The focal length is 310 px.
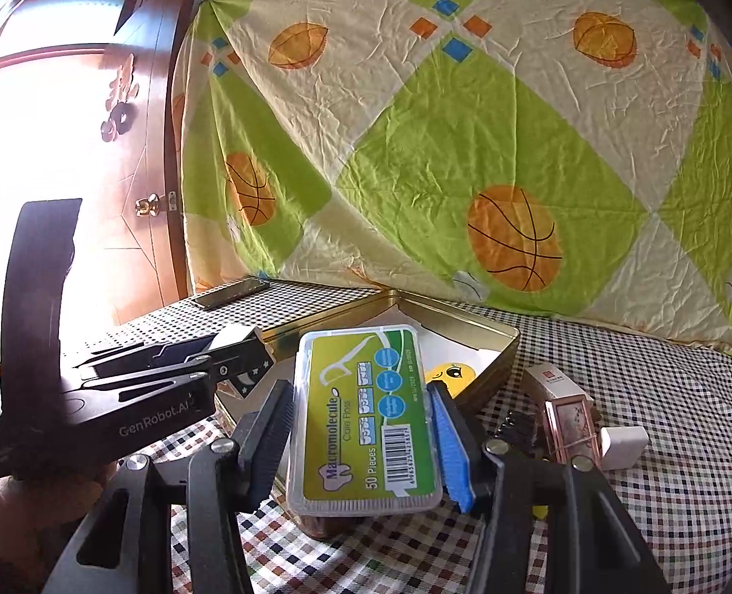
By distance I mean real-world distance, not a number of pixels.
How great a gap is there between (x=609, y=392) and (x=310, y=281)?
539 millimetres

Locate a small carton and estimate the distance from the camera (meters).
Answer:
(550,385), 0.248 meters

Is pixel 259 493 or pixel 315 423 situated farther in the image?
pixel 315 423

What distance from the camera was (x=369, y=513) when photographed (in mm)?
77

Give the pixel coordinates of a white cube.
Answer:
[622,442]

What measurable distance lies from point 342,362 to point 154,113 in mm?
923

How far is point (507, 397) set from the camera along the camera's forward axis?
27.5 centimetres

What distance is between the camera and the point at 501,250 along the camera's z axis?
426mm

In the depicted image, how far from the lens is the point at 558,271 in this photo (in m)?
0.40

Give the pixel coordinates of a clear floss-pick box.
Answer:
(361,415)

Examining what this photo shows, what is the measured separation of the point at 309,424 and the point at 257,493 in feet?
0.12

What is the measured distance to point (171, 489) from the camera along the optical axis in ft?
0.19

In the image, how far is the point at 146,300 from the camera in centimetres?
84.3

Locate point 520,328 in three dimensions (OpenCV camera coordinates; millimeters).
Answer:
(234, 45, 417)

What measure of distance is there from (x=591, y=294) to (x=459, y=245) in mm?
232

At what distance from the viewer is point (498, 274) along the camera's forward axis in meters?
0.44

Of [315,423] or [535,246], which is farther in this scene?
[535,246]

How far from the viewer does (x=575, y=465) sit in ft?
0.20

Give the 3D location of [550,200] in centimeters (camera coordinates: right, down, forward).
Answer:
(26.9, -14.3, 37.1)

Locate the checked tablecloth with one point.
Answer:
[651,512]

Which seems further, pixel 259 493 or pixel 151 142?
pixel 151 142
